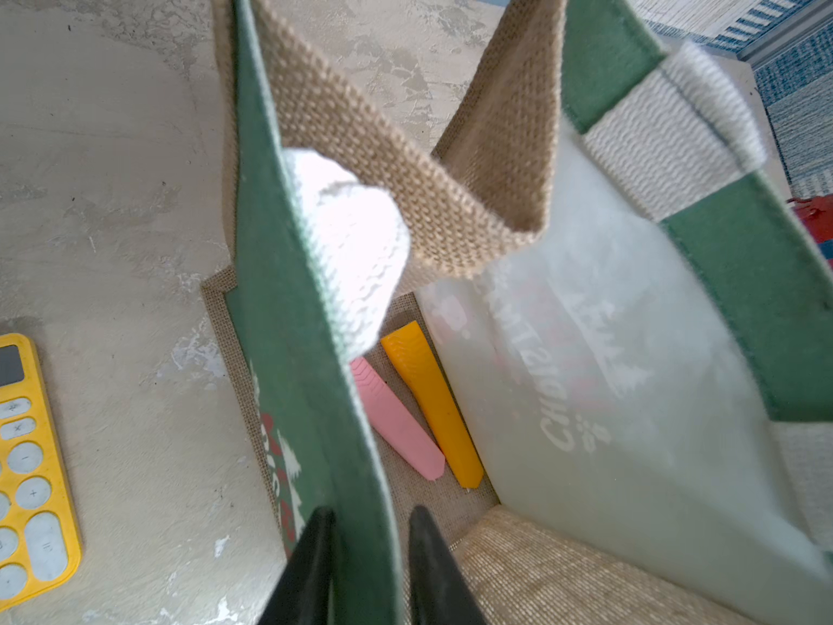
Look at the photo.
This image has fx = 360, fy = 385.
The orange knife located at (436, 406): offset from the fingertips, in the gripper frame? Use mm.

53 mm right, 115 mm down, 180 mm forward

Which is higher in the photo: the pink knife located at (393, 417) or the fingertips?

the pink knife located at (393, 417)

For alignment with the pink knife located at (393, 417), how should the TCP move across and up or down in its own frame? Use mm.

16 mm right, 108 mm down

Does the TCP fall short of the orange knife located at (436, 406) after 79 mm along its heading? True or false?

true

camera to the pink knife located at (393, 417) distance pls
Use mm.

~285 mm

